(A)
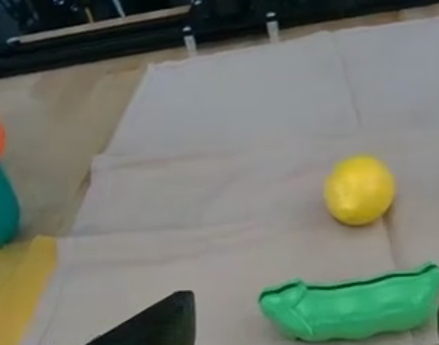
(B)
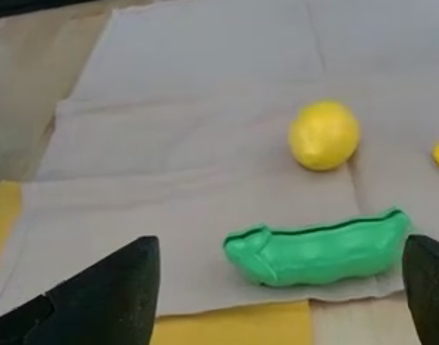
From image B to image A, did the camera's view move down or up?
up
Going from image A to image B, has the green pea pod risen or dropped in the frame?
risen
